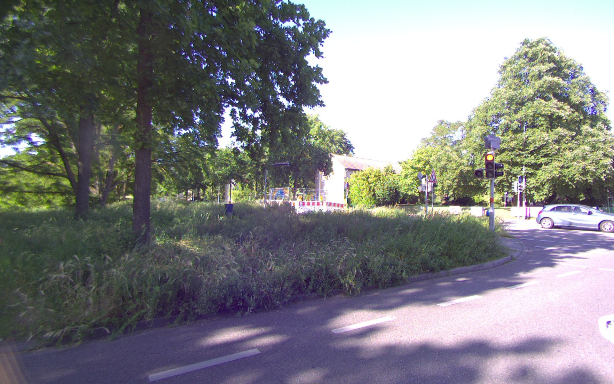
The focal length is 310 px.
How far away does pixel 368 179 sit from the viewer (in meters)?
48.6

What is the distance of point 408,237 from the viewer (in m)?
7.32

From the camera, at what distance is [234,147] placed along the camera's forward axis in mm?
7830

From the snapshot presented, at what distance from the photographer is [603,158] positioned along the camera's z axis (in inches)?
923

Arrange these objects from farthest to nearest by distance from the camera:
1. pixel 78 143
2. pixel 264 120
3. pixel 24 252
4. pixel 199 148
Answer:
pixel 199 148 → pixel 78 143 → pixel 264 120 → pixel 24 252

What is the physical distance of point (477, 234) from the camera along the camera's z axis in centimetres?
846

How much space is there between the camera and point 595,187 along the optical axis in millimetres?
26540

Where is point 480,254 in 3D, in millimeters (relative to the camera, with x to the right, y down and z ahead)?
(4237, 1435, 7785)

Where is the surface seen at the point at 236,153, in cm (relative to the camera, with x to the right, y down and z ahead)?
(-185, -99, 796)

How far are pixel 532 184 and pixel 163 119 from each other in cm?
3168

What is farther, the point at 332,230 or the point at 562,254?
the point at 562,254

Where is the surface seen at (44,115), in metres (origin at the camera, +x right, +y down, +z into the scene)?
(-13.17, -3.77, 15.65)

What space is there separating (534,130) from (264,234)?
97.8 feet

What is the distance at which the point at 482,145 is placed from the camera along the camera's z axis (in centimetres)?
1078

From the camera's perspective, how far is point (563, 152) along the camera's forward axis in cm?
2542

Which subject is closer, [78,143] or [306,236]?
[306,236]

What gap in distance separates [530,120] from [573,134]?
4.41 meters

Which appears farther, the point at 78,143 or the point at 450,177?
the point at 450,177

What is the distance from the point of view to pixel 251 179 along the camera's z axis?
38371 millimetres

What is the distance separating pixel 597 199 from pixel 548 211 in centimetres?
1904

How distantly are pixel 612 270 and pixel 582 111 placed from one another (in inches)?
1161

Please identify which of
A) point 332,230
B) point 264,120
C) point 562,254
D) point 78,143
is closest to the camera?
point 264,120

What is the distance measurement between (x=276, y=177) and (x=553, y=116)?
27.8 m
